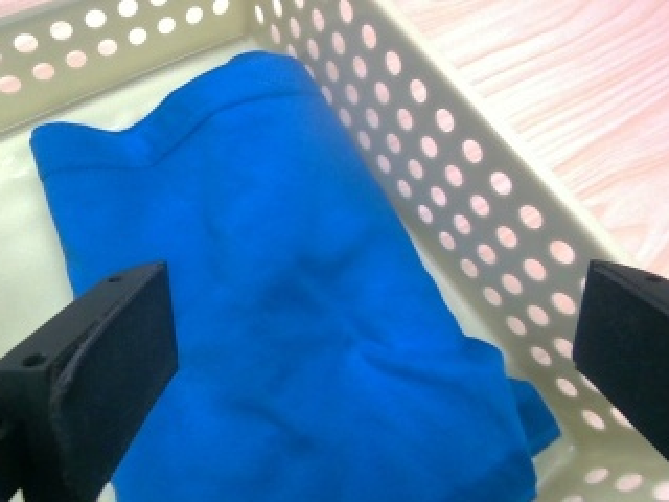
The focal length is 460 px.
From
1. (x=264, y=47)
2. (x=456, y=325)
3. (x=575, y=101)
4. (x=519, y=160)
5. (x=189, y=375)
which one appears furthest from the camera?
(x=575, y=101)

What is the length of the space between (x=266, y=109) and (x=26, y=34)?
0.103 m

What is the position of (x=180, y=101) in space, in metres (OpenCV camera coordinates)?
(-0.067, -0.065, 0.196)

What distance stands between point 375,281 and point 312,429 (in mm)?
64

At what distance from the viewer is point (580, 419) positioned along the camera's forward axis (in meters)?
0.181

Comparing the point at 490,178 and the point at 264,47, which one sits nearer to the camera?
the point at 490,178

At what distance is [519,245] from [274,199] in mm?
93

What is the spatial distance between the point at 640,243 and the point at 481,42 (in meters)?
0.147

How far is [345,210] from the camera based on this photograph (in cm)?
19.3

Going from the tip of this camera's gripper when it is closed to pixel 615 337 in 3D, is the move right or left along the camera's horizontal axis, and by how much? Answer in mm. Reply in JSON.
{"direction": "right", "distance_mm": 44}

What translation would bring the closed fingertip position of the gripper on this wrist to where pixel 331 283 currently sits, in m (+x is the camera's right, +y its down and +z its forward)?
(-0.009, 0.006, 0.070)

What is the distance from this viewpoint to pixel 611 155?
0.847 ft

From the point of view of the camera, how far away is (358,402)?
0.173 meters

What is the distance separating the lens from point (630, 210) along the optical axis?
24.6 centimetres

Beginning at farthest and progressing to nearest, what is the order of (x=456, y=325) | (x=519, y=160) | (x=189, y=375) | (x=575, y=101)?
1. (x=575, y=101)
2. (x=456, y=325)
3. (x=189, y=375)
4. (x=519, y=160)

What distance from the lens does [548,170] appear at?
0.143m

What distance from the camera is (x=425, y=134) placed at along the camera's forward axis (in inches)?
6.87

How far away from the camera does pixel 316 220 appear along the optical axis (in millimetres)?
185

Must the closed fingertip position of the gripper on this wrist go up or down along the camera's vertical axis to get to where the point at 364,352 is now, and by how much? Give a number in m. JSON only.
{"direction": "down", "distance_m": 0.033}

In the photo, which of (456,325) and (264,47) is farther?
(264,47)

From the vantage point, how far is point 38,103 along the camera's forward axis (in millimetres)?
209

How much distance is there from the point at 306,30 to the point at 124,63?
92 mm

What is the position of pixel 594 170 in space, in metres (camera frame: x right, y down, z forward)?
(0.144, -0.045, 0.253)

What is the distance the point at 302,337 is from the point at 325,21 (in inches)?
5.15

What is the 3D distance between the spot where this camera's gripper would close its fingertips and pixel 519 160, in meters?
0.069

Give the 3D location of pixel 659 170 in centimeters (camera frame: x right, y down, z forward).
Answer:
(18.5, -4.6, 25.9)
